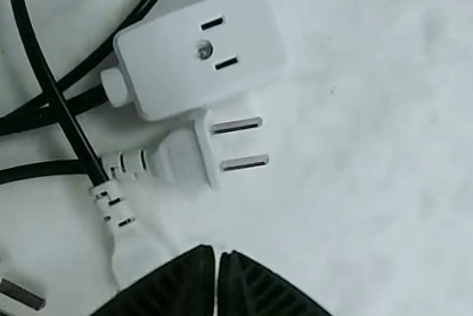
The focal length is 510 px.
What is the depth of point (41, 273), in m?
0.171
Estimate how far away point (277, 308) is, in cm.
10.9
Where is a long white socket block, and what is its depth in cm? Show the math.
Pixel: (197, 61)
Endpoints: (106, 89), (278, 27)
Size in the image = √((278 − 106)² + (89 − 27)²) = 183 px
Actual size ≈ 5.4 cm
Distance = focal length × actual size / size in the image = 510 × 5.4 / 183 = 15.0 cm
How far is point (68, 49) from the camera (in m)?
0.165
